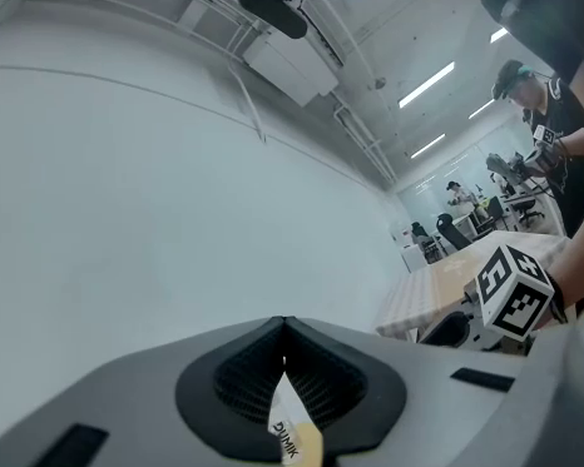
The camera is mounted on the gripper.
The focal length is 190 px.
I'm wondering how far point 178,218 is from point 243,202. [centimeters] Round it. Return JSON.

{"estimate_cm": 30}

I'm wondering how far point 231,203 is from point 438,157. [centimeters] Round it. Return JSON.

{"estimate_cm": 762}

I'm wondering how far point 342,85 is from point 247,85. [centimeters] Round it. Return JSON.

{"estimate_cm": 160}

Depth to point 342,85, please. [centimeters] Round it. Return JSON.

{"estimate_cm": 243}

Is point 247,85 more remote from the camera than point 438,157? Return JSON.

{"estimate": false}

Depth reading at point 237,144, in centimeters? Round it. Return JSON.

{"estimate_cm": 94}

